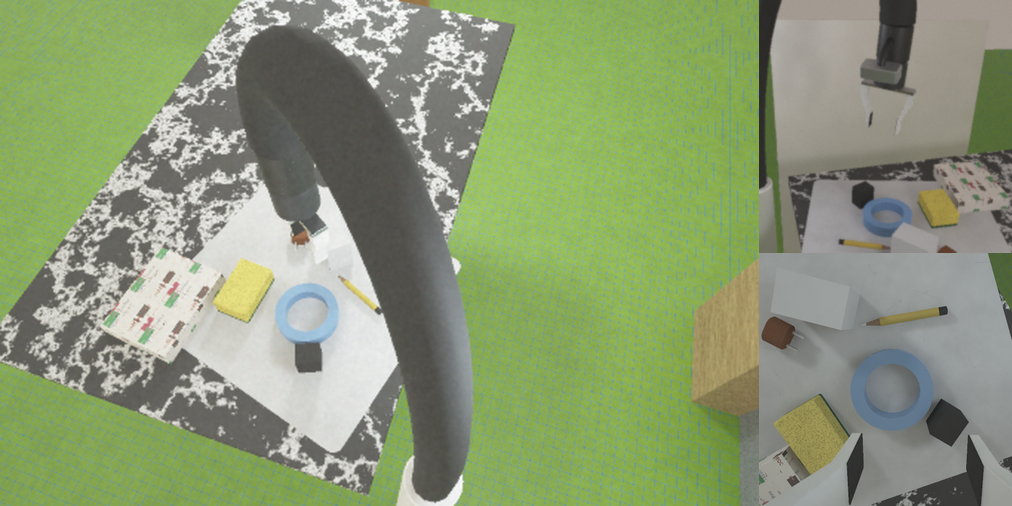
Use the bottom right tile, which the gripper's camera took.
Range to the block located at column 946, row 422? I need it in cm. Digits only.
33.3
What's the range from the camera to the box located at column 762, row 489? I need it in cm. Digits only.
38.0
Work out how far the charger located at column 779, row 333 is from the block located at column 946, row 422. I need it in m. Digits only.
0.240
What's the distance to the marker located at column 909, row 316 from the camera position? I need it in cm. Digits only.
34.3
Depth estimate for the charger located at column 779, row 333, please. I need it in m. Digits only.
0.341
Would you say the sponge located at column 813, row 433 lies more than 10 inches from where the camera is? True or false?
True.
